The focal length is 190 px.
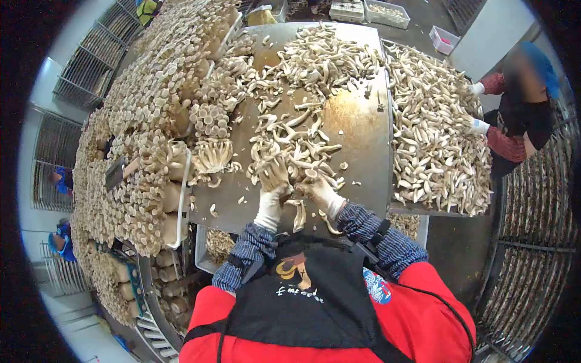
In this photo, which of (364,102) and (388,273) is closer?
(388,273)

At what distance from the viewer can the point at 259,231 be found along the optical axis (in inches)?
17.65

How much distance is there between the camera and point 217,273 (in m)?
0.393

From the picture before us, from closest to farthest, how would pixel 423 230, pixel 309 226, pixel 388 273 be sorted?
pixel 388 273 < pixel 309 226 < pixel 423 230

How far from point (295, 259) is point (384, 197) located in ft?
1.394

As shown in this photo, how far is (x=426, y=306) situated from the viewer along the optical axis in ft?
0.547

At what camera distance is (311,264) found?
36.6cm

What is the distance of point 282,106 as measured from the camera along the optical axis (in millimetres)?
739

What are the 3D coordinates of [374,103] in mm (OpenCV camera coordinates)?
(356, -335, 686)

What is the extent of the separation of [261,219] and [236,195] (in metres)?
0.303

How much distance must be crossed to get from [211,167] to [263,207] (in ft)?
1.060

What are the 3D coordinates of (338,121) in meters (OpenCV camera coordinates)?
(0.190, -0.241, 0.700)

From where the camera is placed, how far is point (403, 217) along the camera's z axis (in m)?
1.177

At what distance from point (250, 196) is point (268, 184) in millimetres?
268

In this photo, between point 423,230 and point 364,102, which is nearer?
point 364,102

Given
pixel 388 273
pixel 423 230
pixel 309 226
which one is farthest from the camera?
pixel 423 230

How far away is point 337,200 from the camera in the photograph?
1.412 feet

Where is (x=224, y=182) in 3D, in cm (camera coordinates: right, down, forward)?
(-27.3, 0.4, 74.2)

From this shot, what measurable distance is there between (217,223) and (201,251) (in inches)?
37.72

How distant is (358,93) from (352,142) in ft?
0.777

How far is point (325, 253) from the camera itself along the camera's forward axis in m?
0.394

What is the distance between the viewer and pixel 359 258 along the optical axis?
34.7 cm
